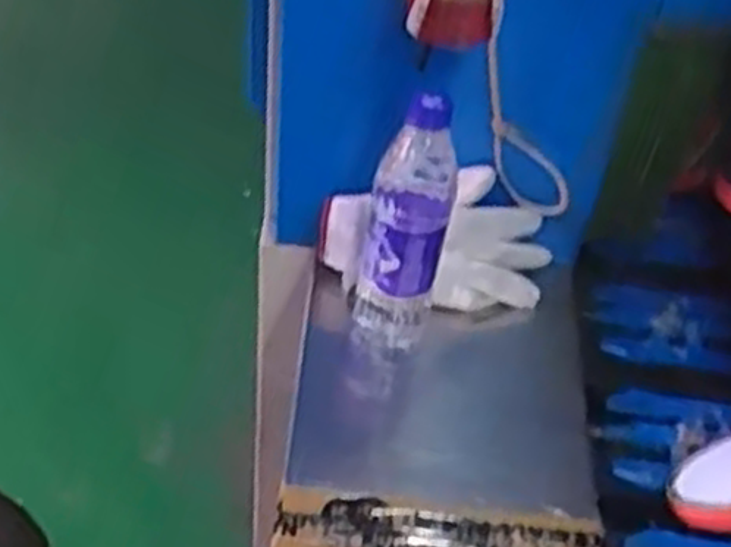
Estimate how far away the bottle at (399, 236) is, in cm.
83.0
